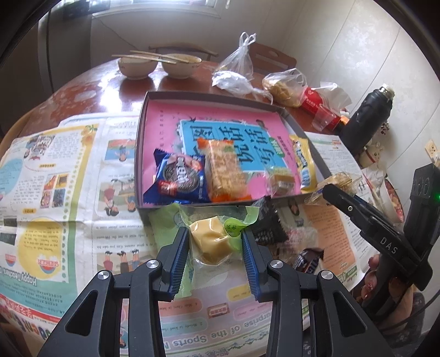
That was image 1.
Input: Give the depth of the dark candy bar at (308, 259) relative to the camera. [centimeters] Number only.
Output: 14.4
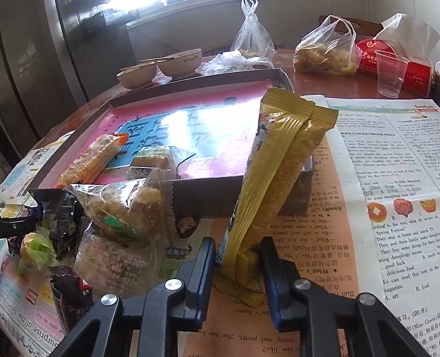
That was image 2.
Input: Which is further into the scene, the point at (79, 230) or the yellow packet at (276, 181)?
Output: point at (79, 230)
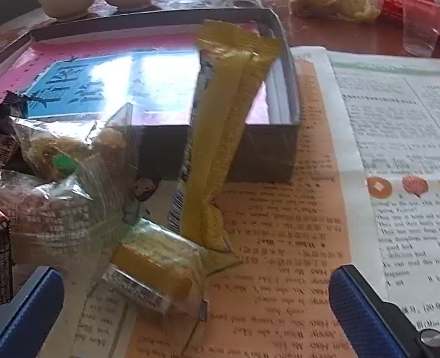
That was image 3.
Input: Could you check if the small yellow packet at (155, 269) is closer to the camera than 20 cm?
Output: yes
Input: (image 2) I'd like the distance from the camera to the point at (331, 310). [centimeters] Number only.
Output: 5.4
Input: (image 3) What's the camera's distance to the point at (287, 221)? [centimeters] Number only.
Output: 17.1
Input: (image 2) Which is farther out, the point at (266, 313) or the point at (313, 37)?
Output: point at (313, 37)
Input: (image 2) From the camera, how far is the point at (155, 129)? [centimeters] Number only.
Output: 26.3
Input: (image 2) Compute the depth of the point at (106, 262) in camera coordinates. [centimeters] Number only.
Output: 10.5
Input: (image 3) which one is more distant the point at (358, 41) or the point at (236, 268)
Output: point at (358, 41)
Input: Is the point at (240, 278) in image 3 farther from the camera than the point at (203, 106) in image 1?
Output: no
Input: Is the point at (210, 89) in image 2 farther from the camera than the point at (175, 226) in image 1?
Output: yes
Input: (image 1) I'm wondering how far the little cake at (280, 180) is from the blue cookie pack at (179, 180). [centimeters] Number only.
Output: 12.7
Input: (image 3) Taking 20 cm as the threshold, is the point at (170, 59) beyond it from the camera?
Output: yes
